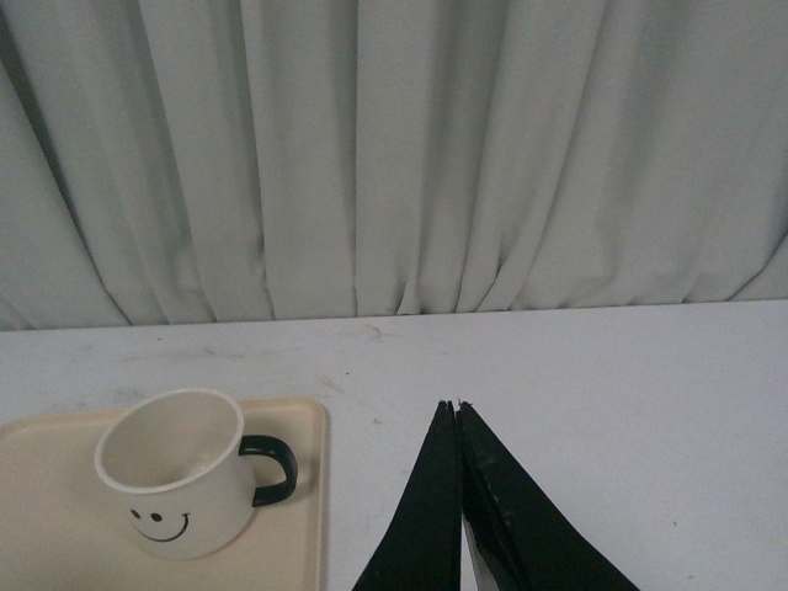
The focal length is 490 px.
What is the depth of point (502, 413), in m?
0.47
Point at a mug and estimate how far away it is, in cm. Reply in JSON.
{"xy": [174, 467], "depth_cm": 39.5}
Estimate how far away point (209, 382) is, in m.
0.51
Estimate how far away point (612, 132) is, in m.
0.48
